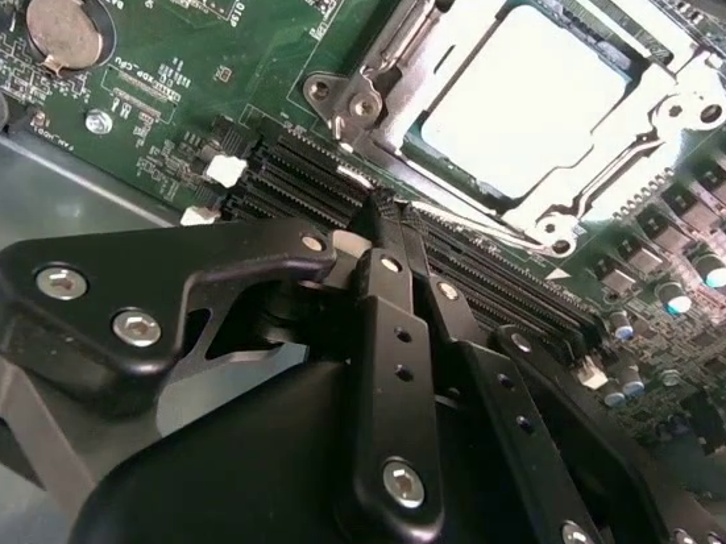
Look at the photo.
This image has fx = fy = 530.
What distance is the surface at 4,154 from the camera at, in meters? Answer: Approx. 0.152 m
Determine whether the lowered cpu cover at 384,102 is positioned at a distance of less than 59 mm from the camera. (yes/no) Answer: No
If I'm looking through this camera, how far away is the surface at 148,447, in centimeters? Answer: Approx. 6.1 cm
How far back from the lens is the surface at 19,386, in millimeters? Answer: Approx. 68 mm
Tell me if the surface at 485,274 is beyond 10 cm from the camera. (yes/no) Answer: Yes
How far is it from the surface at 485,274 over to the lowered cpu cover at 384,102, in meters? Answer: Approx. 0.073 m
